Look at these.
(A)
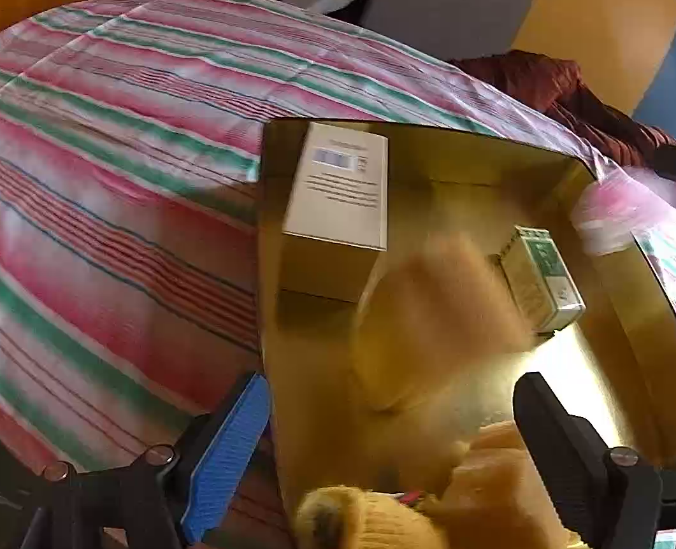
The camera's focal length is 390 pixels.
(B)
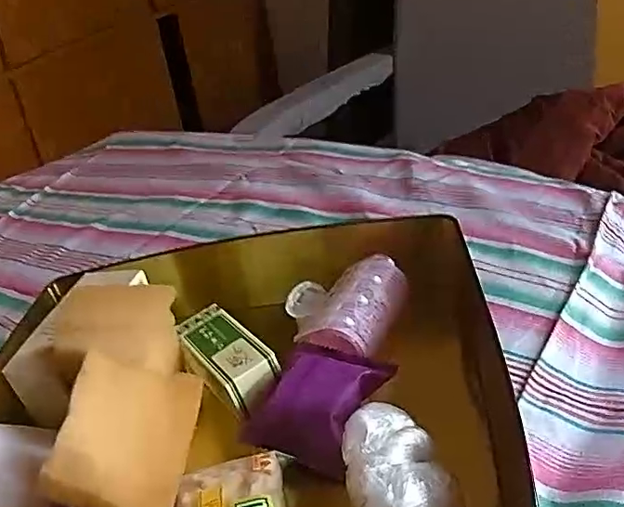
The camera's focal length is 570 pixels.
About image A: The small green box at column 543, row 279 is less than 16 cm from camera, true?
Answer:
No.
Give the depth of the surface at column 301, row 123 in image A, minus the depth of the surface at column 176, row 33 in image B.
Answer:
-95.7 cm.
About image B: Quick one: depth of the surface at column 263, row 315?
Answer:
35.9 cm.
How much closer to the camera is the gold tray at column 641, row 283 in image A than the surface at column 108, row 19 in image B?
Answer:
82.4 cm.
